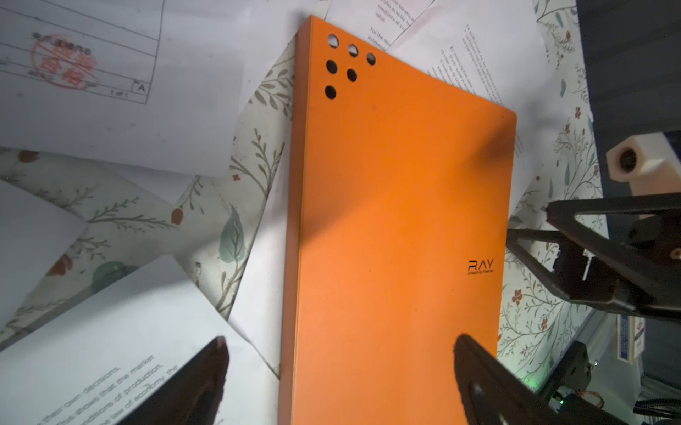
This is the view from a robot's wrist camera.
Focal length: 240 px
Operator: Is the folder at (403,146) further left than the gripper is? (yes/no)
Robot: No
Operator: Looking at the image, is the white sheet at (150,321) situated on the gripper's left or right?
Robot: Left
Operator: Please report the left/right offset of the small dark logo from the gripper.
Robot: Right: 139 mm
Operator: What's the approach-axis offset to the folder from the fingertips?
Robot: Approximately 119 mm
Operator: Along the viewing direction, how far away is the small dark logo?
Robot: Approximately 233 mm
Operator: How far does the arm still need to advance before the fingertips are even with the white sheet at (150,321)?
Robot: Approximately 29 mm
Operator: wrist view, how much up or down to line the jaws with the folder?
Robot: Up: 49 mm
